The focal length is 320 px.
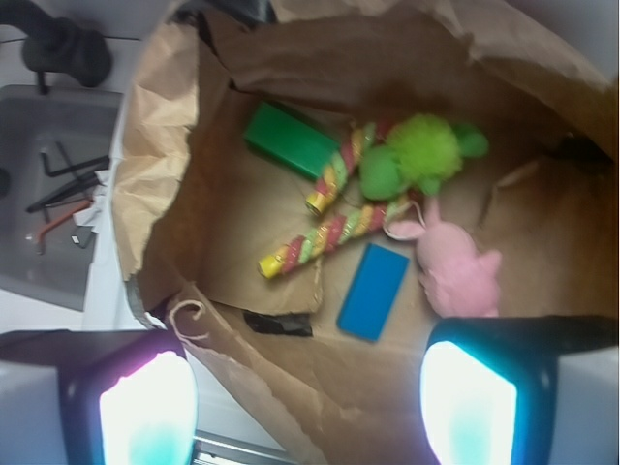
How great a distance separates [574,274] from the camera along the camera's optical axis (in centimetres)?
20.0

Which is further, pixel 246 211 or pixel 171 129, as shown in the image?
pixel 246 211

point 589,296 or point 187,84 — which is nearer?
point 187,84

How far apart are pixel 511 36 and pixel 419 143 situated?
2.66 inches

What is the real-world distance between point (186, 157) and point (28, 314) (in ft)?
0.98

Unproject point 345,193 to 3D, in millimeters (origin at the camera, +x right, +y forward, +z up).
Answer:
(35, 221, 30)

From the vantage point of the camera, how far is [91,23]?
10.86 inches

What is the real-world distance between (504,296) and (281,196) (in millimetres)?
171

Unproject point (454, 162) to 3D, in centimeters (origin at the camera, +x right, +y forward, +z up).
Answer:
(9.0, 17.6, 4.2)

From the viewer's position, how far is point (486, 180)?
222 mm

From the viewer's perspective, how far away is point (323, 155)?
21.7cm

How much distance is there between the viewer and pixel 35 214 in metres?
0.38

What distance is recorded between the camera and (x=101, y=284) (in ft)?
0.84

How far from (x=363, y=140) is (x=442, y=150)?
0.169 ft

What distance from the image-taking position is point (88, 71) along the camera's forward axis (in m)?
0.27

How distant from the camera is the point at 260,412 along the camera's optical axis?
0.10 meters

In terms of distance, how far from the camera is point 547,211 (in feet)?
0.70

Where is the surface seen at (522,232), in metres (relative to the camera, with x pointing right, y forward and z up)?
(0.160, 0.216, 0.004)

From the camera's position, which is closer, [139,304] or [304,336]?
[139,304]

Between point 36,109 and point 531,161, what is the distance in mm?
481

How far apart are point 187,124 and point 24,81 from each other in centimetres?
34.2
